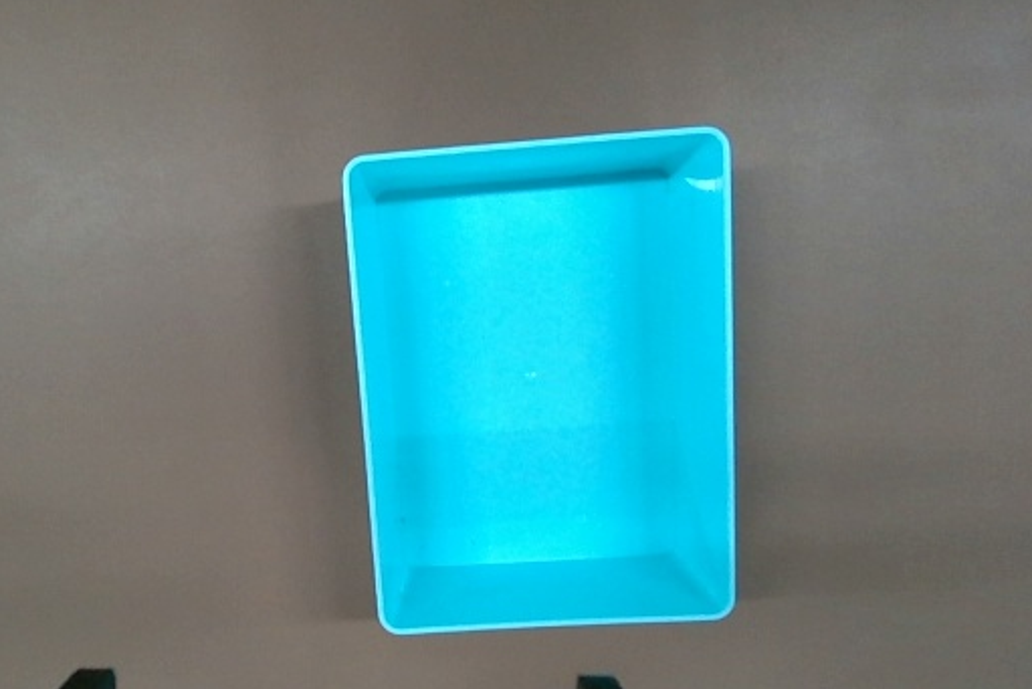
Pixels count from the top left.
Judging by the image, how wide do you think the cyan plastic bin at (542,283) is? Round it.
About 25 cm
